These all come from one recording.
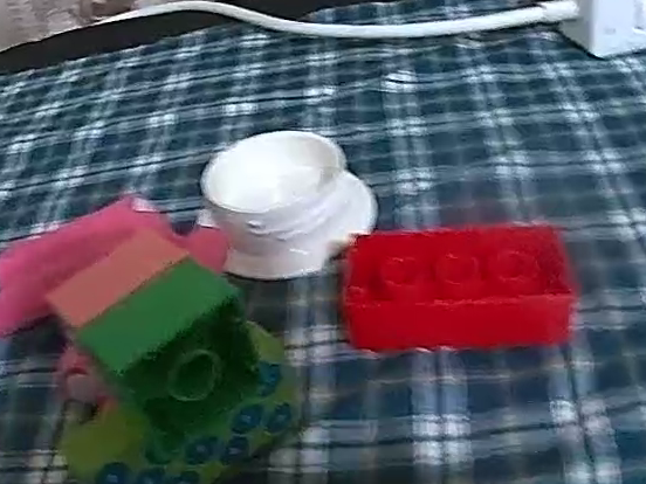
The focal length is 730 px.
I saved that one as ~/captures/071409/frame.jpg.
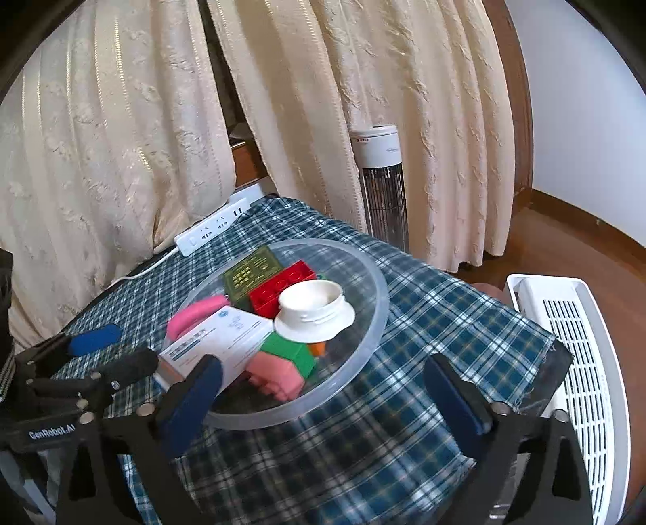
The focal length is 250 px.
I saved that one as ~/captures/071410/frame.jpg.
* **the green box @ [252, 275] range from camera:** 10.0 inches.
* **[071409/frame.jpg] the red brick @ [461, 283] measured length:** 2.6 inches.
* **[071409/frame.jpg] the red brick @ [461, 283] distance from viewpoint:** 7.7 inches.
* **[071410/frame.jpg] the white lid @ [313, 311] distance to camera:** 6.8 inches.
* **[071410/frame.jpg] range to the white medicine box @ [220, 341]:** 6.9 inches.
